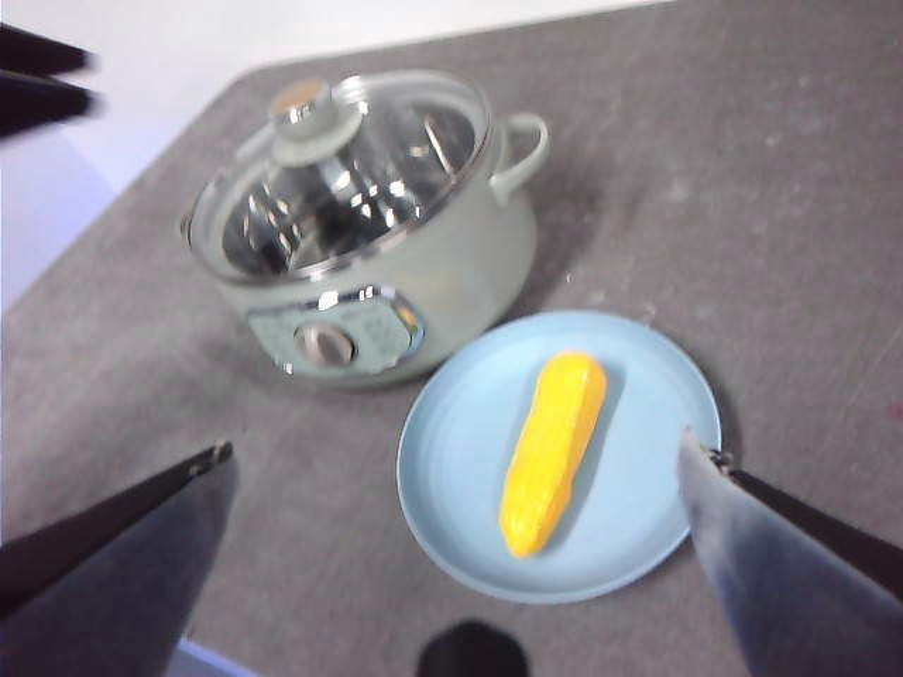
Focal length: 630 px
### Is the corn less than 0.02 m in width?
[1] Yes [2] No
[2] No

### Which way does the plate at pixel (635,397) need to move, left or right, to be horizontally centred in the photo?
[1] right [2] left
[2] left

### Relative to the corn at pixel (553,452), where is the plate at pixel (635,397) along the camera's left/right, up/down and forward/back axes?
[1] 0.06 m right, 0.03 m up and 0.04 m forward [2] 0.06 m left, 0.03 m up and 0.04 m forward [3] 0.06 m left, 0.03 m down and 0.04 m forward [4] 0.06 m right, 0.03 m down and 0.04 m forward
[1] 0.06 m right, 0.03 m up and 0.04 m forward

